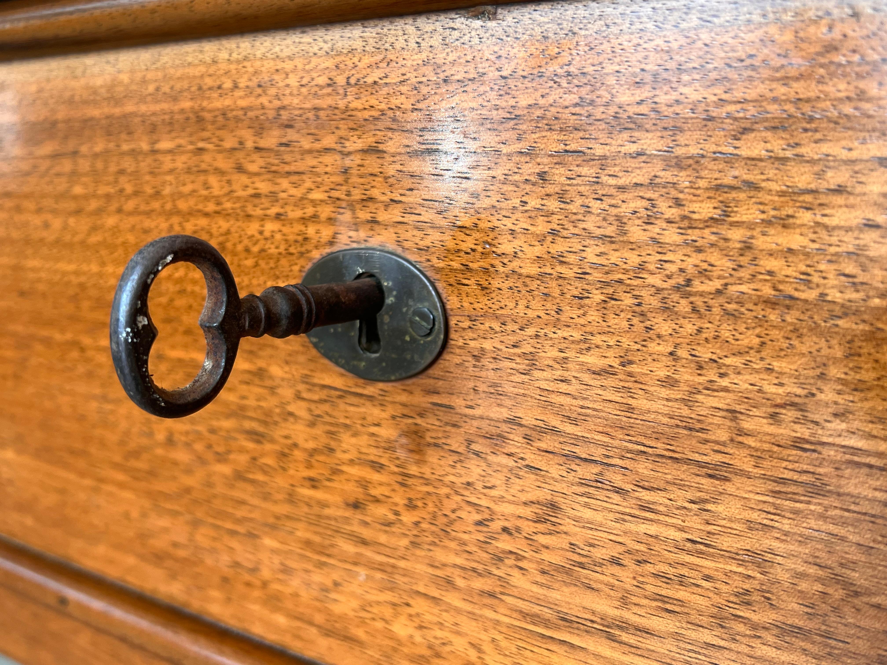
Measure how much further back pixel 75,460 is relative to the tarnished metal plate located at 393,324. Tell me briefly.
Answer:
2.0 inches farther.
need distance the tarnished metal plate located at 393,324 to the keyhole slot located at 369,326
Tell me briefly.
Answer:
I'd say 0.2 inches.
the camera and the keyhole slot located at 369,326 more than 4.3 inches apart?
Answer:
Yes
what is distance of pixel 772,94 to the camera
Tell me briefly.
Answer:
Looks like 5.6 inches.
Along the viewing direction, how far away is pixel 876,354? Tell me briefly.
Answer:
Close to 5.6 inches.
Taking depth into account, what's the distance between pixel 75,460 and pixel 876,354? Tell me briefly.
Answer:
Close to 6.8 inches.
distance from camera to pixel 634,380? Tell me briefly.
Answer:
It's 6.2 inches away.
